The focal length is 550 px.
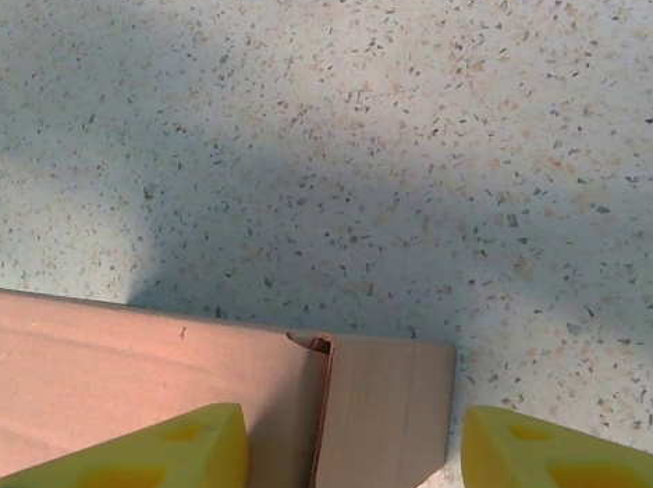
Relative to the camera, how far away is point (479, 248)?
187mm

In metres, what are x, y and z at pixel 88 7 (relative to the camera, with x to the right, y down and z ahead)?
(-0.135, -0.134, 0.309)

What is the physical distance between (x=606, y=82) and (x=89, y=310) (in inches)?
6.72

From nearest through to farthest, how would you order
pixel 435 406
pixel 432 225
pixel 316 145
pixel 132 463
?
pixel 132 463, pixel 435 406, pixel 432 225, pixel 316 145

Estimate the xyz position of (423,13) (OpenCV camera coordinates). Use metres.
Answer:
(0.039, -0.092, 0.212)

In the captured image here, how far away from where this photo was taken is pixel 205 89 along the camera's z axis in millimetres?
257

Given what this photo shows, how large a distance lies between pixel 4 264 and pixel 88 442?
0.23 meters

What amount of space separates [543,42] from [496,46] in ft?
0.06

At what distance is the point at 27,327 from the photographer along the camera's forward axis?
5.23 inches

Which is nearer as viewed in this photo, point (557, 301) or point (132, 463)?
point (132, 463)

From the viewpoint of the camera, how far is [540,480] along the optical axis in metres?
0.07

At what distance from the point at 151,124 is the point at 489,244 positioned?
17.5cm

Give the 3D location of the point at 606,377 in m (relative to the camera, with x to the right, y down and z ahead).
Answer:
(0.085, 0.041, 0.163)

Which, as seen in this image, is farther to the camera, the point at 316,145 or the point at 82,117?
the point at 82,117

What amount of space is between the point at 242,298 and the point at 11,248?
0.512 feet

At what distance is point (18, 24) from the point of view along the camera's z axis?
0.34 metres

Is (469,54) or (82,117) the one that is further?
(82,117)

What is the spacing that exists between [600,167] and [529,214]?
0.088 feet

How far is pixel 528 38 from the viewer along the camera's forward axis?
0.629 ft

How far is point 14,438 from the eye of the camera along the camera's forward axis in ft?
0.42

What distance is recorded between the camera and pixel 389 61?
0.707 ft

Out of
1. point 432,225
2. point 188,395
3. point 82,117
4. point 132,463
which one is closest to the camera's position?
point 132,463

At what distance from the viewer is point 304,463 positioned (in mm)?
94
